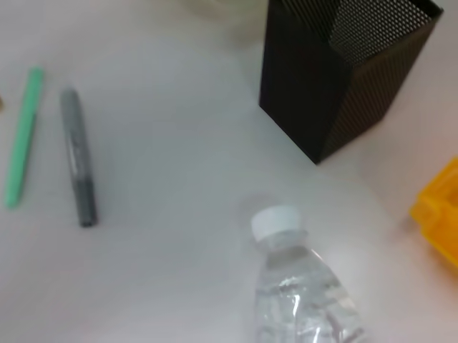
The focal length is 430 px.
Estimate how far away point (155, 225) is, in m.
0.303
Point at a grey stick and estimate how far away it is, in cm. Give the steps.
Position in the image: (78, 164)
Edges: (68, 159), (89, 156)
Size in the image = √((89 - 68)² + (159 - 156)²) = 21 px
Physical size ≈ 1.5 cm
Depth = focal length · physical size / size in the image = 430 · 1.5 / 21 = 30.7 cm
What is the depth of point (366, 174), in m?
0.320
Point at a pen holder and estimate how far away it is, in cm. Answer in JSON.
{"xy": [343, 64], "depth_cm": 22.9}
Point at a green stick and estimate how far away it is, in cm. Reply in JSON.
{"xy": [21, 136], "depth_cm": 32.4}
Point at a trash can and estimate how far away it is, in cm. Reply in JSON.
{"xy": [441, 208], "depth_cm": 24.1}
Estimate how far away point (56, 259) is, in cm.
29.2
